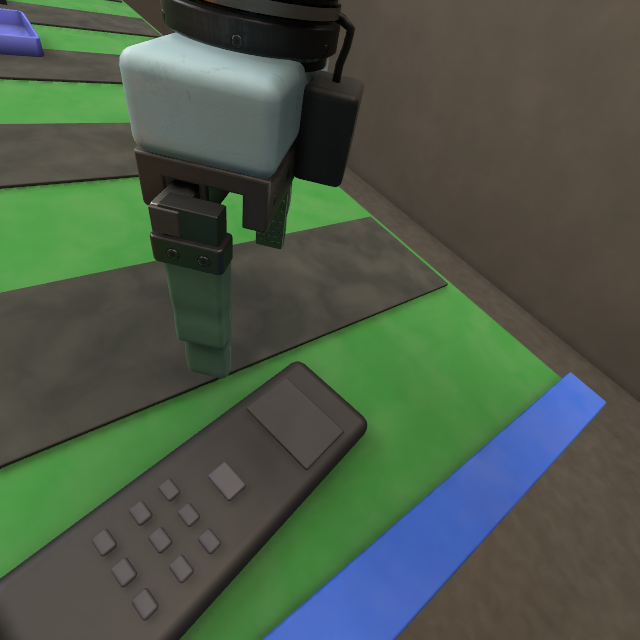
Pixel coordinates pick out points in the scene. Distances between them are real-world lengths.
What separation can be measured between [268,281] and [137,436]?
16.2 centimetres

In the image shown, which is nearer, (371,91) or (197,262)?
(197,262)

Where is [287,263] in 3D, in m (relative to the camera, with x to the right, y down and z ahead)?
(-0.031, -0.054, 0.347)

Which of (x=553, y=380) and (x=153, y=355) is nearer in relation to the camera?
(x=153, y=355)

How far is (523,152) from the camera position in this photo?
59.89 inches

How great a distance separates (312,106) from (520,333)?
169.9 centimetres

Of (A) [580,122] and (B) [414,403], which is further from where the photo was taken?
(A) [580,122]

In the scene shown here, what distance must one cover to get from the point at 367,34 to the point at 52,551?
8.007 ft

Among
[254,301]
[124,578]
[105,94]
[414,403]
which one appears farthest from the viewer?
[105,94]

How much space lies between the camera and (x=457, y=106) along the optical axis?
1681 millimetres

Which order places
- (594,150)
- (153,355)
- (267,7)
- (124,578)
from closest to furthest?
(267,7), (124,578), (153,355), (594,150)

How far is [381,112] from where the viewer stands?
79.66 inches

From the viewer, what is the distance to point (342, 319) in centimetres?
31.2

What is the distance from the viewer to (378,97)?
200.9cm

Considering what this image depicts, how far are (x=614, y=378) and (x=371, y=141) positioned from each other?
66.90 inches

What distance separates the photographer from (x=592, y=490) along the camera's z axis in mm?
1134

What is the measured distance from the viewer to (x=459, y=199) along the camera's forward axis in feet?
5.939

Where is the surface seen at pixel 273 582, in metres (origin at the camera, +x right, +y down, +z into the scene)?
(-0.023, 0.130, 0.181)

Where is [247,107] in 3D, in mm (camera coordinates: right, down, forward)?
(-21, -61, 104)

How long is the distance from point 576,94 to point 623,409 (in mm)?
1192

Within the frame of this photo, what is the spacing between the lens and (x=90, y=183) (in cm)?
36.9

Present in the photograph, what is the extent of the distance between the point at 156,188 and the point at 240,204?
291 millimetres

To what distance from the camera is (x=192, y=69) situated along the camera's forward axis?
0.101 meters
